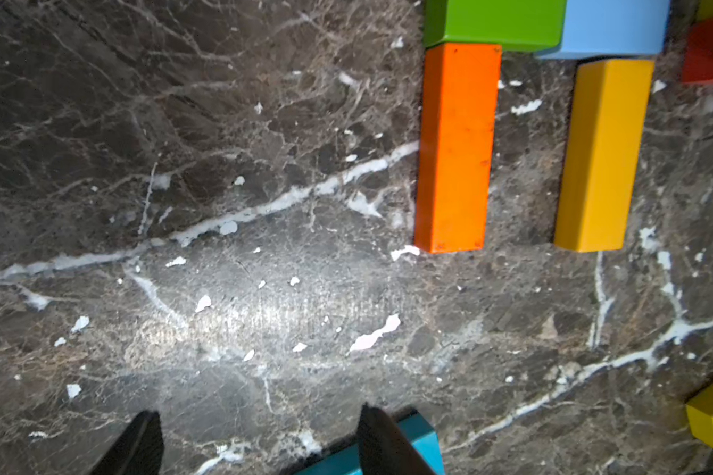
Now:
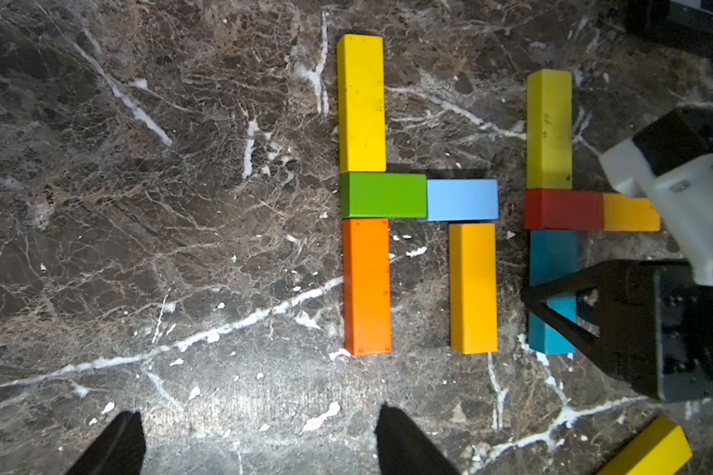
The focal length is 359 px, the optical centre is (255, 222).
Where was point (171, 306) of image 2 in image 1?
[164, 180]
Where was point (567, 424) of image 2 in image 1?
[675, 340]
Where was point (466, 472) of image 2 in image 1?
[547, 397]
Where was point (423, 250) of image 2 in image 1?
[536, 106]
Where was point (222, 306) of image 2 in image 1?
[241, 182]
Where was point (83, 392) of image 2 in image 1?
[41, 303]
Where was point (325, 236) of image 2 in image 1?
[398, 77]
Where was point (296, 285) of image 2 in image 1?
[350, 153]
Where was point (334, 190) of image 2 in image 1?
[417, 1]
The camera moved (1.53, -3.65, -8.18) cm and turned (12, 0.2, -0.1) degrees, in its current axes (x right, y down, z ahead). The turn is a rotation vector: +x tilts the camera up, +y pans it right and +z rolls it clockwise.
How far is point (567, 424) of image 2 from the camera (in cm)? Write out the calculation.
Match in image 1: (675, 340)
Lens distortion: small, but non-square pixels can throw off triangulation
Depth by eye ≈ 29.7 cm
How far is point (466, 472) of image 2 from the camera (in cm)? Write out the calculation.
Match in image 1: (547, 397)
Lens distortion: small, but non-square pixels can throw off triangulation
Depth by eye ≈ 27.8 cm
